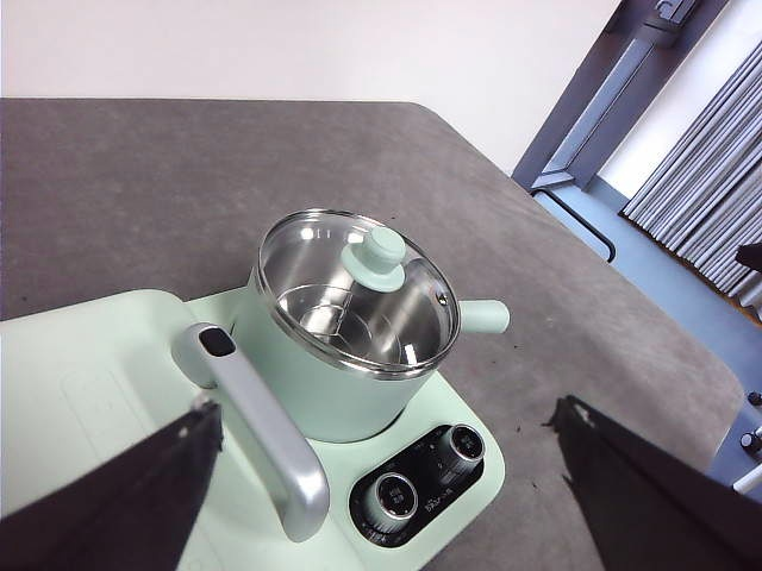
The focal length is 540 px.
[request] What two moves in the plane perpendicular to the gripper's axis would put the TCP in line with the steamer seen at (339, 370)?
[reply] Shift 1.3 inches left and 3.9 inches down.
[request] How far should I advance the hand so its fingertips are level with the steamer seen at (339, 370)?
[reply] I'd say 7.7 inches.
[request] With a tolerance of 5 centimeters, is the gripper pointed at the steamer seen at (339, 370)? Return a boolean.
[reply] false
